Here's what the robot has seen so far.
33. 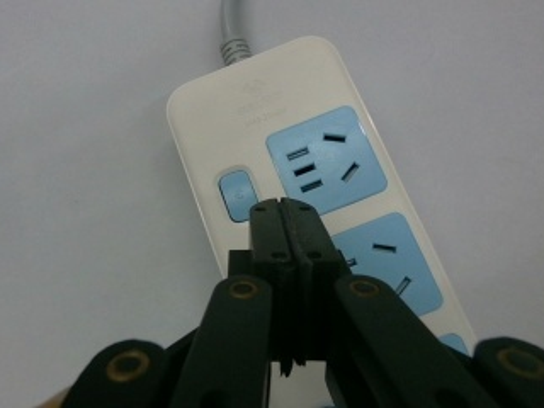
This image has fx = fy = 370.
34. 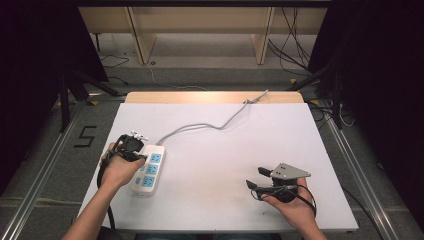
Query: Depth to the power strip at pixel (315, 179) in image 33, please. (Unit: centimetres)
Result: 13.3 cm
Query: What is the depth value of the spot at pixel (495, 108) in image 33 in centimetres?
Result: 16.6 cm
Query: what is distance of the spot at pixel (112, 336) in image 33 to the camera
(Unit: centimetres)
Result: 15.4 cm
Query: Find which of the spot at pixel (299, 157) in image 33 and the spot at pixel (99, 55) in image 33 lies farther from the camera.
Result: the spot at pixel (99, 55) in image 33
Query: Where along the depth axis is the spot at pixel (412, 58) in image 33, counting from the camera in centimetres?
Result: 17.2 cm
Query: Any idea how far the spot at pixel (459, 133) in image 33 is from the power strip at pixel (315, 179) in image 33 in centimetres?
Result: 7.7 cm
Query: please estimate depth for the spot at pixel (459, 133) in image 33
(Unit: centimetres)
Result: 16.5 cm
